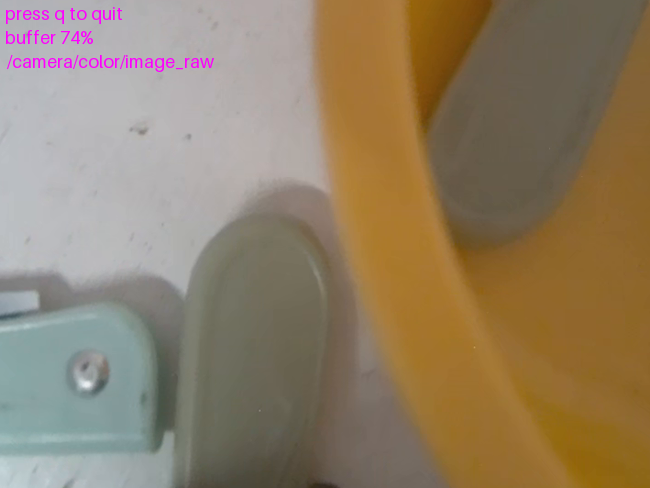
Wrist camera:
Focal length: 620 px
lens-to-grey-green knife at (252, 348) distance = 95 millimeters
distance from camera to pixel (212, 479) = 92 millimeters
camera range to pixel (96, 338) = 94 millimeters
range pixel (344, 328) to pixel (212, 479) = 29 millimeters
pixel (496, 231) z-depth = 101 millimeters
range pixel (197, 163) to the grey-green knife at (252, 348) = 30 millimeters
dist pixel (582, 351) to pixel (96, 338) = 74 millimeters
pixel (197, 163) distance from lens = 102 millimeters
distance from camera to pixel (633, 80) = 112 millimeters
